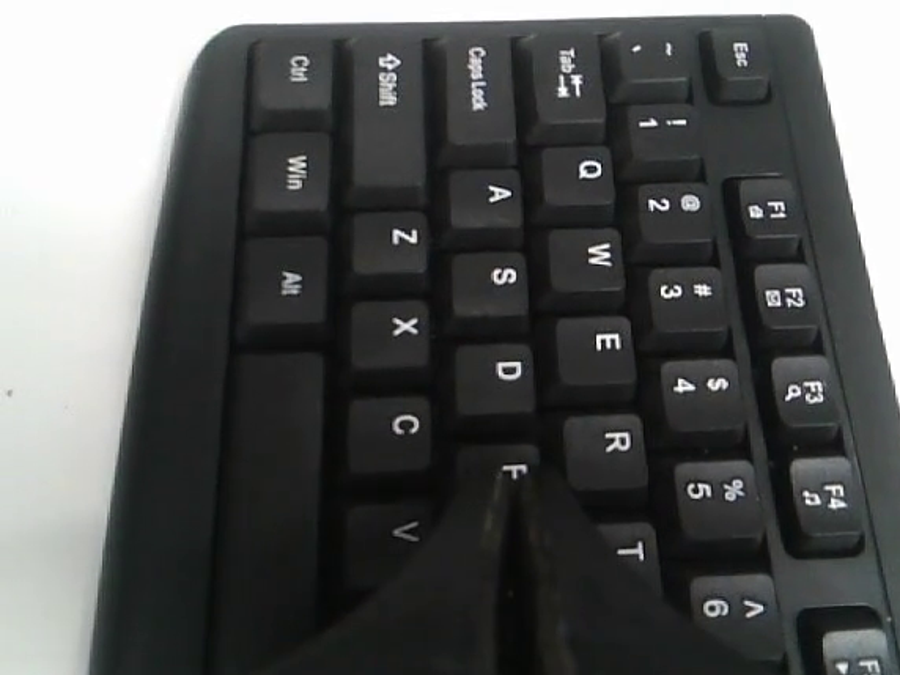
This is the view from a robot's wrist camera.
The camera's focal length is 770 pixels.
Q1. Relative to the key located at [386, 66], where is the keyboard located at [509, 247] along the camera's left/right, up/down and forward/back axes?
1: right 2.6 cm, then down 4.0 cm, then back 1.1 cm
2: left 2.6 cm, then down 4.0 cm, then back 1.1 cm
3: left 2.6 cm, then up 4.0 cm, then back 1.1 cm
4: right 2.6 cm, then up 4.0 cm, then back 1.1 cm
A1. 1

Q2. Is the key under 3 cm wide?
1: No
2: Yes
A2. 2

